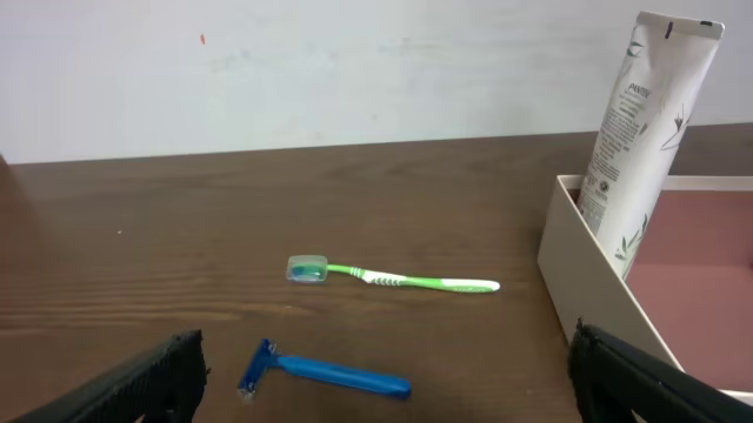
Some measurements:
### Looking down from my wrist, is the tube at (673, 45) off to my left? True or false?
false

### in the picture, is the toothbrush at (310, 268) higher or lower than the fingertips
The toothbrush at (310, 268) is higher in the picture.

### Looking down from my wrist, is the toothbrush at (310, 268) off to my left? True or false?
true

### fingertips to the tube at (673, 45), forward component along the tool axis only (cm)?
It's 16.6cm.

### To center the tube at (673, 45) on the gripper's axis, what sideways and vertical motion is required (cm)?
Move the gripper 16.9cm right and 6.3cm up.

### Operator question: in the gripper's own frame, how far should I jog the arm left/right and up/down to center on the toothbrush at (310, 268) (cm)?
Go 6.3cm left and 12.7cm down.

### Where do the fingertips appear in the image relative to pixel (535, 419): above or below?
The fingertips appear above pixel (535, 419) in the image.

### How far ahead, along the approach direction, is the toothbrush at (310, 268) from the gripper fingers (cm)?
22.0cm forward.

